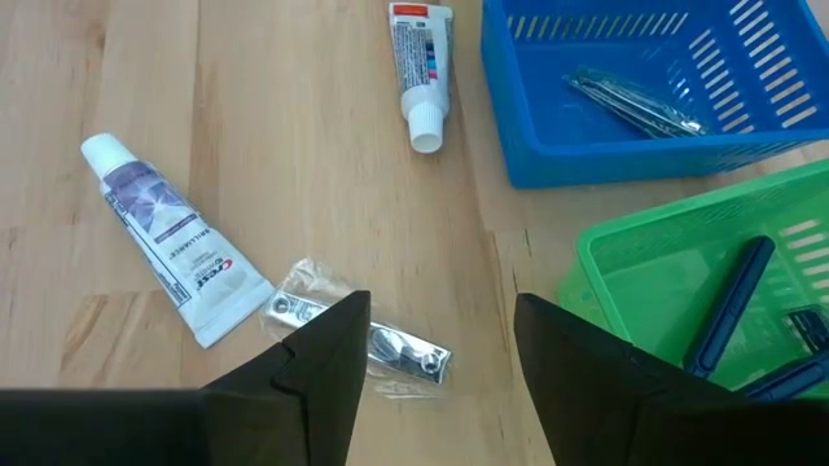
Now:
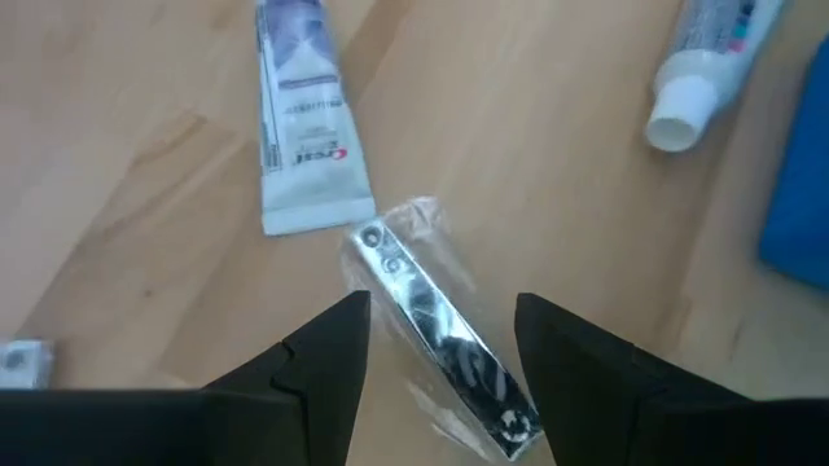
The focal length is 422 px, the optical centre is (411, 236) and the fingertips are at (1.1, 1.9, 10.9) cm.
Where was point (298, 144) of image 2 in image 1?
[193, 273]
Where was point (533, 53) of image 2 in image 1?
[319, 130]
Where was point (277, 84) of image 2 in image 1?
[154, 241]
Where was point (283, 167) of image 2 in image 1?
[191, 295]
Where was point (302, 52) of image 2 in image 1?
[160, 210]
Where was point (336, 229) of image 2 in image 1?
[253, 315]
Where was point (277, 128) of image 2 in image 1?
[172, 271]
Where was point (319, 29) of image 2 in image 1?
[163, 187]
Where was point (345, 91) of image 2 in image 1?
[206, 220]
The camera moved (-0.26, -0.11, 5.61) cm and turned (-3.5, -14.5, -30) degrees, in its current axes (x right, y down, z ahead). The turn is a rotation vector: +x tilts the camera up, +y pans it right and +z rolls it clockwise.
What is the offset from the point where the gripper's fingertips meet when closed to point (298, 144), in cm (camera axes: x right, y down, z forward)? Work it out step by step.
Match in image 1: (193, 273)
Lens distortion: small
Corrected for the turn = (193, 273) rotated by (3.5, 14.5, 30) degrees = (326, 168)
Parallax in x = 326 - 298 = 28 px
Pixels from centre = 326 - 411 = -85 px
Depth = (focal length * move right - pixels from centre * move ahead) / parallax = (422 * (-0.26) - (-85) * 5.61) / 28 = (-109.72 - (-476.85)) / 28 = 367.13 / 28 = 13.1 cm
Right of the camera = (x - centre x) * depth / focal length = (298 - 411) * 13.1 / 422 = -3.5 cm
Down from the camera = (y - centre y) * depth / focal length = (144 - 236) * 13.1 / 422 = -2.9 cm
Offset = (right, down, depth) - fingertips = (-3.5, -2.9, 13.1) - (1.1, 1.9, 10.9) = (-4.6, -4.8, 2.2) cm
Would closing now pinch that exact spot? no
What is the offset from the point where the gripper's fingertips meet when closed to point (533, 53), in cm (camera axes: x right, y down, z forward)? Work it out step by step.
Match in image 1: (319, 130)
Lens distortion: small
Corrected for the turn = (319, 130) rotated by (3.5, 14.5, 30) degrees = (494, 99)
Parallax in y = 99 - 53 = 46 px
Pixels from centre = 99 - 236 = -137 px
Depth = (focal length * move down - pixels from centre * move ahead) / parallax = (422 * (-0.11) - (-137) * 5.61) / 46 = (-46.42 - (-768.57)) / 46 = 722.15 / 46 = 15.7 cm
Right of the camera = (x - centre x) * depth / focal length = (533 - 411) * 15.7 / 422 = 4.5 cm
Down from the camera = (y - centre y) * depth / focal length = (53 - 236) * 15.7 / 422 = -6.8 cm
Offset = (right, down, depth) - fingertips = (4.5, -6.8, 15.7) - (1.1, 1.9, 10.9) = (3.4, -8.7, 4.8) cm
Would closing now pinch that exact spot? no
